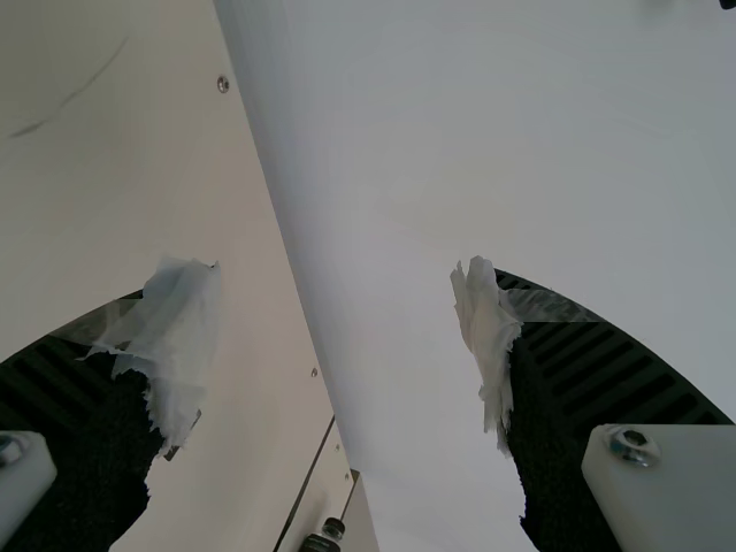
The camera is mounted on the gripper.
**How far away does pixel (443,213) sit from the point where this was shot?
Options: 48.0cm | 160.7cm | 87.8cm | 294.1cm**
48.0cm

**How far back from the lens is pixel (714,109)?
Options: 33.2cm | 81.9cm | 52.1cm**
33.2cm

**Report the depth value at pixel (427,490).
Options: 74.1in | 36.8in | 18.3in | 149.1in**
36.8in

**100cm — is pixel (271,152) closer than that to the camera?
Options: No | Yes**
Yes

